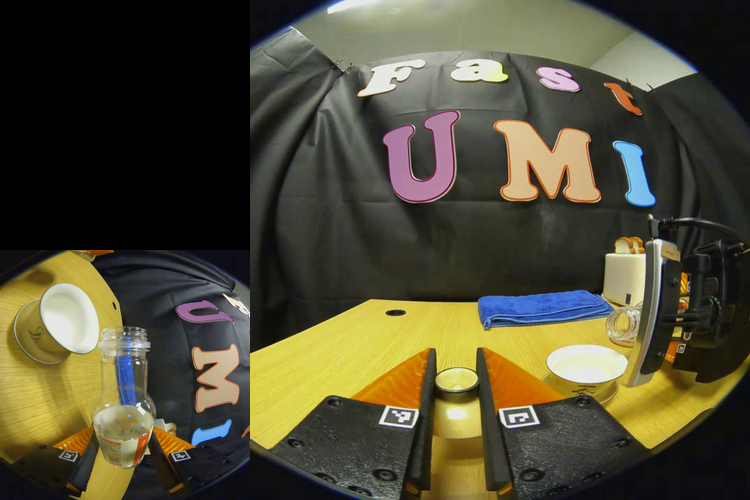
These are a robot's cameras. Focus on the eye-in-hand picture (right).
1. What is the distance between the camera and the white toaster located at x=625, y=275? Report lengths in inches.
About 20.9 inches.
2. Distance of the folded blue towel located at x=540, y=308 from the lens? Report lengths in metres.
About 0.538 metres.
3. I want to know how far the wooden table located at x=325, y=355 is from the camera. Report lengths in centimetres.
About 22.2 centimetres.
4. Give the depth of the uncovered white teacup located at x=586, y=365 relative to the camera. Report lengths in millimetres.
About 184 millimetres.
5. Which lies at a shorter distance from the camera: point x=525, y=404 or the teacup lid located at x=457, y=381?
Point x=525, y=404.
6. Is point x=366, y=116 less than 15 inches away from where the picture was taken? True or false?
False.
